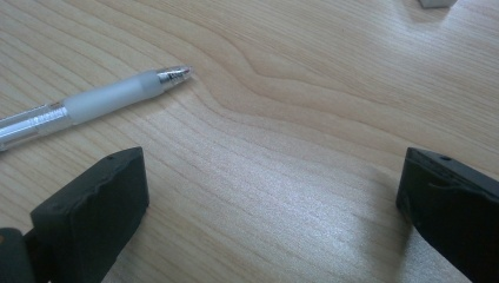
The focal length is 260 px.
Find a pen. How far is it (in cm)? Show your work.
Pixel: (88, 103)
Endpoints: (88, 91), (98, 117)
Size in the image = sqrt((98 - 88)**2 + (117 - 91)**2) = 28 px
True size ~ 1.2 cm
Depth = focal length * true size / size in the image = 260 * 1.2 / 28 = 11.1 cm
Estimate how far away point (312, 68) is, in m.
0.13
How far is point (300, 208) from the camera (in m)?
0.10
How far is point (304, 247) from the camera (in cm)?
8.9
